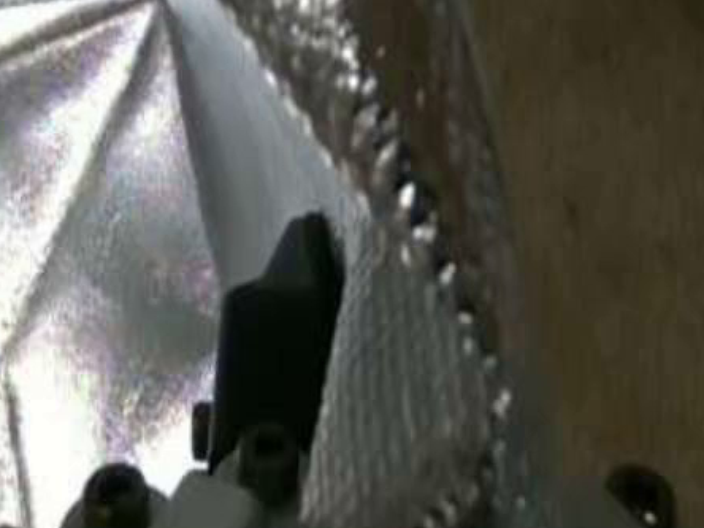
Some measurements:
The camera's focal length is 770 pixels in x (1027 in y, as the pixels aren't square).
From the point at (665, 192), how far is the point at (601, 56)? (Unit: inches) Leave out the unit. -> 4.1
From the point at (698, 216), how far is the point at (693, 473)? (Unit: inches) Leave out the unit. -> 6.7
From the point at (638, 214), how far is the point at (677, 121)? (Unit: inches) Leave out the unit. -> 3.7
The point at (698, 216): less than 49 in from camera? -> Yes.
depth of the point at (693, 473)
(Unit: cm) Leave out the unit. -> 56.1
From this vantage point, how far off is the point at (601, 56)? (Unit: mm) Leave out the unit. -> 690
